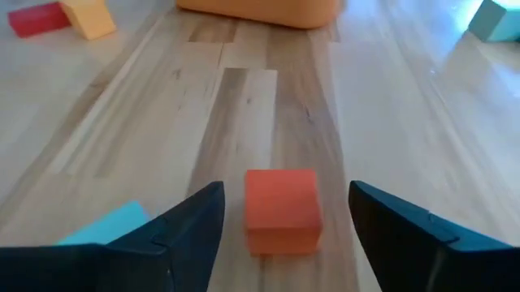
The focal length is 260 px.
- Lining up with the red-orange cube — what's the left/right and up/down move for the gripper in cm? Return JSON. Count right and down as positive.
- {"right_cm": -0.4, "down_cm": 0.5}
